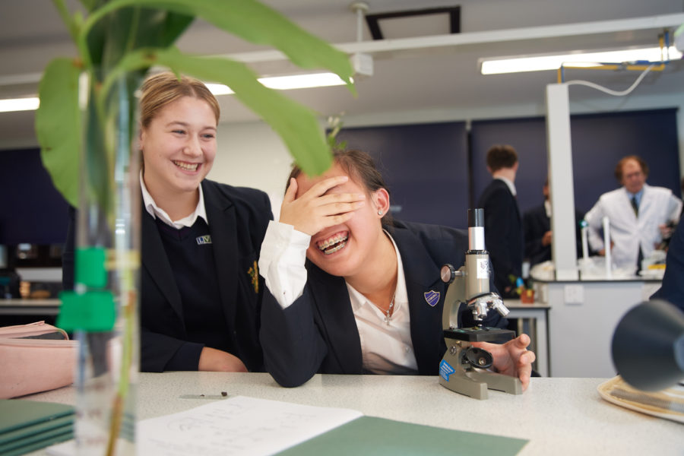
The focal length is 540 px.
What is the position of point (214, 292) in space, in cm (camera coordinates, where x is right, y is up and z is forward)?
(-41, -21, 174)

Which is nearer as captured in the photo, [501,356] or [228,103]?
[501,356]

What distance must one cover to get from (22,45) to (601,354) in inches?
222

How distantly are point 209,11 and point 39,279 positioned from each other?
8104 millimetres

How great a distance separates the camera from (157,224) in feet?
5.76

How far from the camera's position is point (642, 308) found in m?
0.59

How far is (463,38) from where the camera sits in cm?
418

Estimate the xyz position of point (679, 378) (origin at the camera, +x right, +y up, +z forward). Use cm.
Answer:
(35, -16, 56)

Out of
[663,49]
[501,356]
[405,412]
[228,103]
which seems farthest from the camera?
[228,103]

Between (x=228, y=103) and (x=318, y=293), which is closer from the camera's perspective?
(x=318, y=293)

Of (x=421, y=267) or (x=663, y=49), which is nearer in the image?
(x=421, y=267)

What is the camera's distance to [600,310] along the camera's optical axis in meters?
3.71

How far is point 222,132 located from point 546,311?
559 cm

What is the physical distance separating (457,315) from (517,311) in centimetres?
275

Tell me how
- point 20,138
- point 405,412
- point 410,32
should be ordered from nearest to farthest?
point 405,412
point 410,32
point 20,138

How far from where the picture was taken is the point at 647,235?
18.6 ft

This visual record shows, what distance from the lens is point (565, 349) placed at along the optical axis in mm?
3748

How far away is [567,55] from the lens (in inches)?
165

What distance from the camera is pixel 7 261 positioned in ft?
26.1

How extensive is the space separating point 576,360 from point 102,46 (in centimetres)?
391

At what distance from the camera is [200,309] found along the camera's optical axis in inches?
68.1

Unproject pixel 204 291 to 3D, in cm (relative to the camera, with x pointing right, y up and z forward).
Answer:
(-45, -21, 174)

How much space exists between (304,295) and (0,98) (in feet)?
18.3
